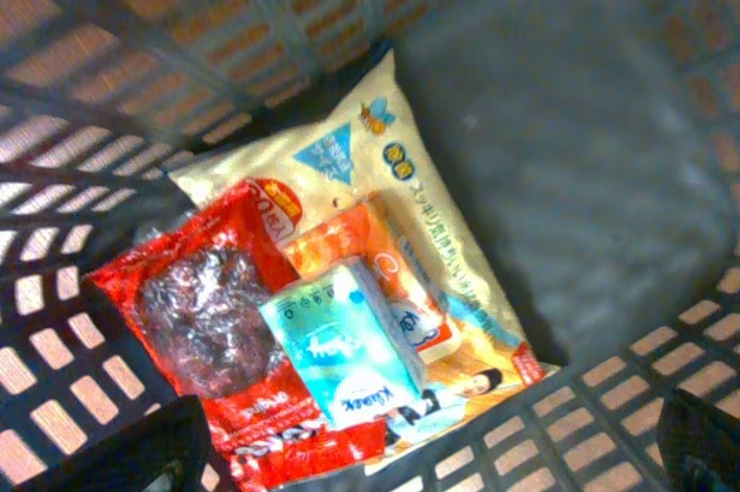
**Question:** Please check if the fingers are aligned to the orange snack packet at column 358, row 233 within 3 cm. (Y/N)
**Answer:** N

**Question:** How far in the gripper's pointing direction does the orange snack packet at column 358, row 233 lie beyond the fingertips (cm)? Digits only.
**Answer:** 13.6

